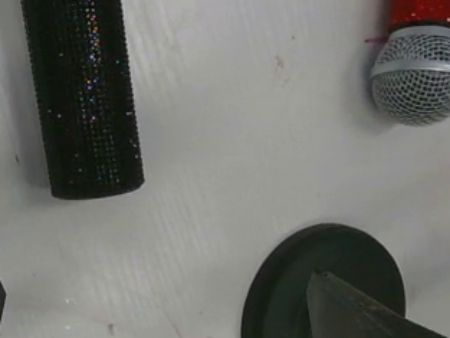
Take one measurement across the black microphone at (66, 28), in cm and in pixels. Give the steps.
Actual size ≈ 3.7 cm
Opposite edges: (28, 34), (123, 21)
Size in the image = √((123 − 28)² + (34 − 21)²) = 96 px
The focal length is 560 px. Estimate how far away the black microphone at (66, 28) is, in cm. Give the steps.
Depth = focal length × actual size ÷ size in the image = 560 × 3.7 ÷ 96 = 21.6 cm
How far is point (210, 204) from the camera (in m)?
0.28
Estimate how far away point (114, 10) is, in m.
0.21
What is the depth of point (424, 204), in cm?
35.3
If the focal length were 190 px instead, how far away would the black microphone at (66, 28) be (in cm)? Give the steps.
Depth = focal length × actual size ÷ size in the image = 190 × 3.7 ÷ 96 = 7.3 cm
